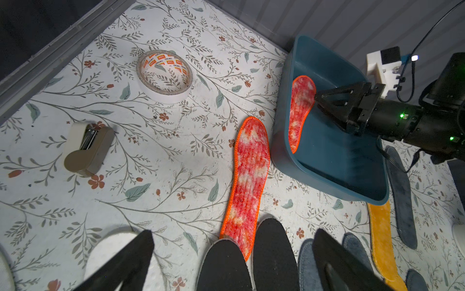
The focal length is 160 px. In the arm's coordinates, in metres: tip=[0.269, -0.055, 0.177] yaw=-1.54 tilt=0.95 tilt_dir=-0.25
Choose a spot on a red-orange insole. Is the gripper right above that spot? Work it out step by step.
Red-orange insole: pixel (304, 89)
Where the gripper would land: (191, 230)
Gap right in the picture ≈ 0.244 m
Gap up in the picture ≈ 0.295 m
Picture right, in the arm's axes = (cos(yaw), sin(yaw)) = (cos(-1.54), sin(-1.54)) = (0.031, -1.000)
Picture up, in the arm's axes = (-sin(yaw), cos(yaw)) = (1.000, 0.031)
Move = gap right × picture right + gap up × picture up = 0.244 × (0.031, -1.000) + 0.295 × (1.000, 0.031) = (0.303, -0.235) m
Goal = tip + move = (0.269, -0.055) + (0.303, -0.235) = (0.572, -0.290) m
Distance to move = √(0.303² + (-0.235)²) = 0.383 m
Lined up (within 0.02 m)? 0.383 ≥ 0.02, so no
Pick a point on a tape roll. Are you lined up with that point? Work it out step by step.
Tape roll: pixel (163, 71)
Where the gripper would land: (191, 230)
Gap right in the picture ≈ -0.077 m
Gap up in the picture ≈ 0.253 m
Picture right, in the arm's axes = (cos(yaw), sin(yaw)) = (cos(-1.54), sin(-1.54)) = (0.031, -1.000)
Picture up, in the arm's axes = (-sin(yaw), cos(yaw)) = (1.000, 0.031)
Move = gap right × picture right + gap up × picture up = -0.077 × (0.031, -1.000) + 0.253 × (1.000, 0.031) = (0.251, 0.085) m
Goal = tip + move = (0.269, -0.055) + (0.251, 0.085) = (0.520, 0.030) m
Distance to move = √(0.251² + 0.085²) = 0.265 m
Lined up (within 0.02 m)? 0.265 ≥ 0.02, so no
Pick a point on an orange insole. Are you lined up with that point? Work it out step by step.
Orange insole: pixel (251, 148)
Where the gripper would land: (191, 230)
Gap right in the picture ≈ 0.097 m
Gap up in the picture ≈ 0.132 m
Picture right, in the arm's axes = (cos(yaw), sin(yaw)) = (cos(-1.54), sin(-1.54)) = (0.031, -1.000)
Picture up, in the arm's axes = (-sin(yaw), cos(yaw)) = (1.000, 0.031)
Move = gap right × picture right + gap up × picture up = 0.097 × (0.031, -1.000) + 0.132 × (1.000, 0.031) = (0.135, -0.093) m
Goal = tip + move = (0.269, -0.055) + (0.135, -0.093) = (0.404, -0.148) m
Distance to move = √(0.135² + (-0.093)²) = 0.164 m
Lined up (within 0.02 m)? 0.164 ≥ 0.02, so no
